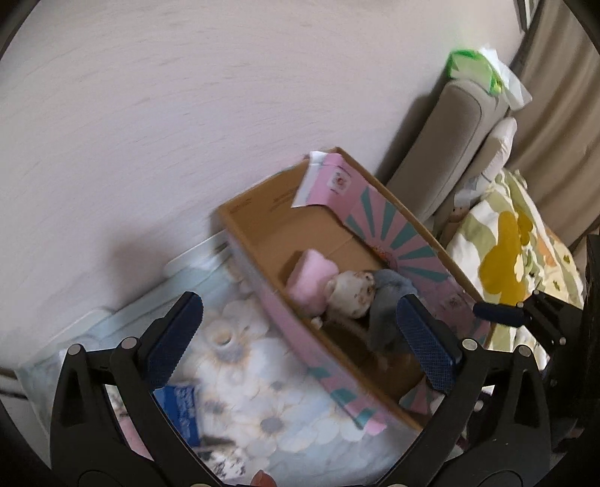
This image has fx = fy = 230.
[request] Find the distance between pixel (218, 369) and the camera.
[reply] around 9.5 in
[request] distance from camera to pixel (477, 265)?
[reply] around 15.7 in
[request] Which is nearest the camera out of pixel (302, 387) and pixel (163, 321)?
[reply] pixel (163, 321)
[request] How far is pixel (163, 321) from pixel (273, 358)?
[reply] around 8.6 in
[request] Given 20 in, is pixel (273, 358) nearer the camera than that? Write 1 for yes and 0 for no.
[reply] 1
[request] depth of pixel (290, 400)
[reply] around 9.3 in
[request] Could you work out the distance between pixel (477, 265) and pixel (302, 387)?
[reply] around 17.4 in
